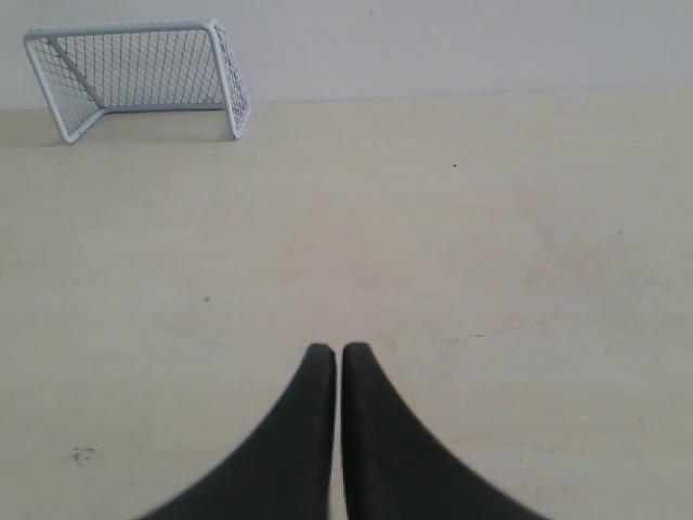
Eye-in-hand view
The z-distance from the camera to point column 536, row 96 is 25 inches.
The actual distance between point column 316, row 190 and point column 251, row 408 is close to 9 inches.
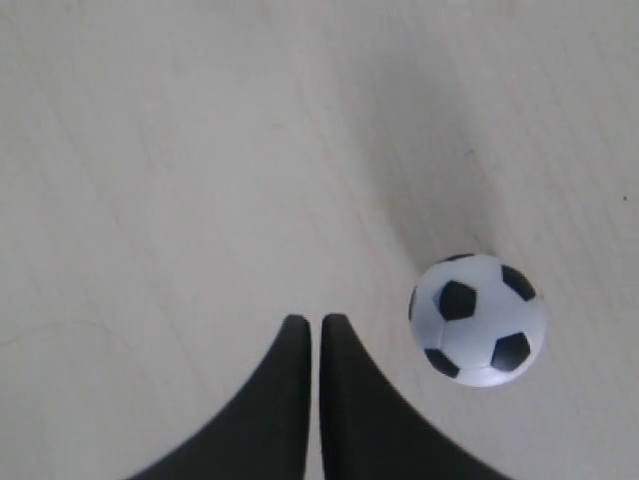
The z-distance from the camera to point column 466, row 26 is 5 inches.
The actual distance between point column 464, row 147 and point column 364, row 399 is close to 3 inches.
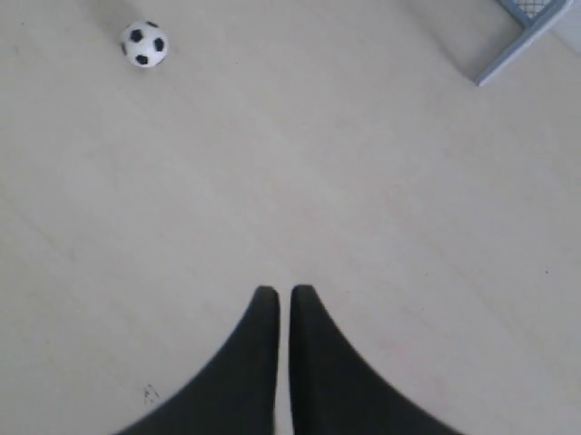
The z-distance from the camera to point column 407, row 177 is 15 inches.
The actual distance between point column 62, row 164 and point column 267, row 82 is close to 7 inches.
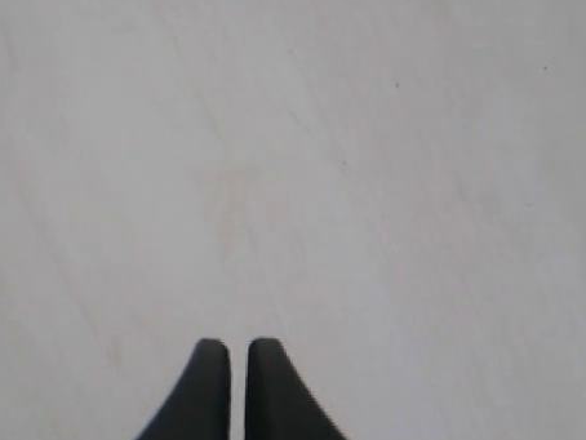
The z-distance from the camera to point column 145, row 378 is 10 inches.
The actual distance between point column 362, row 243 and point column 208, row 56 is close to 4 inches.
